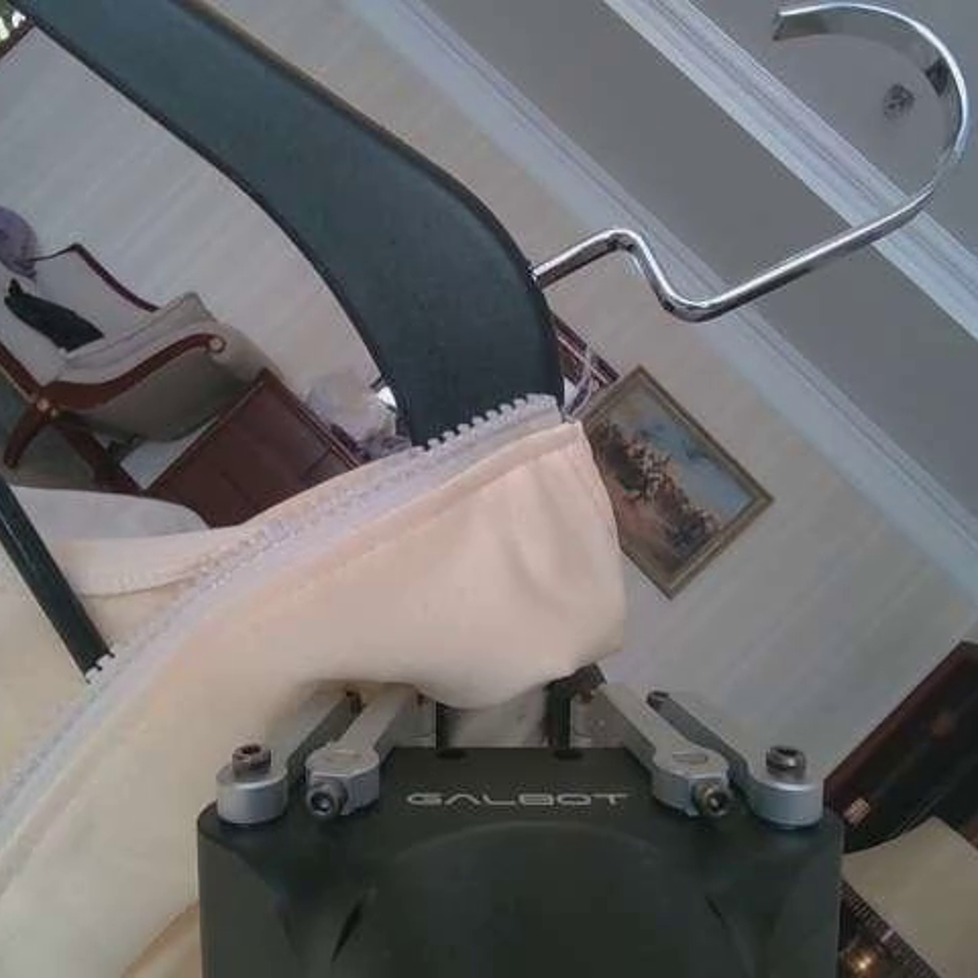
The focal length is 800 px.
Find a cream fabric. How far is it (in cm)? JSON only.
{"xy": [471, 589], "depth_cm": 14.6}
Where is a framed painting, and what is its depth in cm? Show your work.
Pixel: (685, 498)
Opposite edges: (588, 414), (722, 548)
Size in pixels = √((722 - 588)² + (548 - 414)²) = 190 px
Physical size ≈ 81.2 cm
Depth = focal length × physical size / size in pixels = 800 × 81.2 / 190 = 341.9 cm
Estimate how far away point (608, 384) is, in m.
3.469
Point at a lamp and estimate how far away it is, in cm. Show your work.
Pixel: (924, 881)
Opposite edges: (895, 934), (972, 847)
Size in pixels = √((972 - 895)² + (934 - 847)²) = 116 px
Physical size ≈ 29.6 cm
Depth = focal length × physical size / size in pixels = 800 × 29.6 / 116 = 204.1 cm
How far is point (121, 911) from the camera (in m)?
0.149
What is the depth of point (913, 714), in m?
3.217
